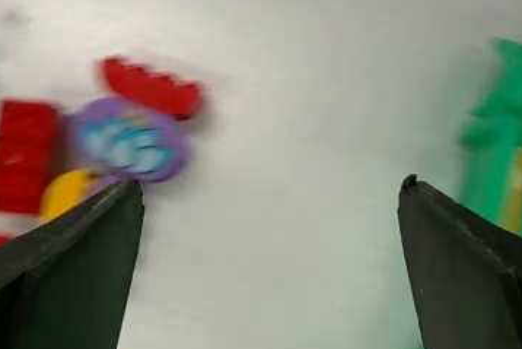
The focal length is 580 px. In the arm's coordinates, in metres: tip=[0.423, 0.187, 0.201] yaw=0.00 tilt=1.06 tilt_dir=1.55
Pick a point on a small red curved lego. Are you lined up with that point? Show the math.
Small red curved lego: pixel (164, 92)
Where the gripper would land, going straight down: (262, 213)
Offset right in the image ≈ -0.055 m
Offset up in the image ≈ 0.066 m
Image right, in the arm's axes = (cos(yaw), sin(yaw)) = (cos(0.00), sin(0.00)) = (1.000, 0.000)
Image up, in the arm's axes = (-sin(yaw), cos(yaw)) = (0.000, 1.000)
Move = offset right × image right + offset up × image up = -0.055 × (1.000, 0.000) + 0.066 × (0.000, 1.000) = (-0.055, 0.066) m
Goal = tip + move = (0.423, 0.187) + (-0.055, 0.066) = (0.368, 0.253) m
Length of the move = √((-0.055)² + 0.066²) = 0.086 m
Lined up (within 0.02 m)? 0.086 ≥ 0.02, so no
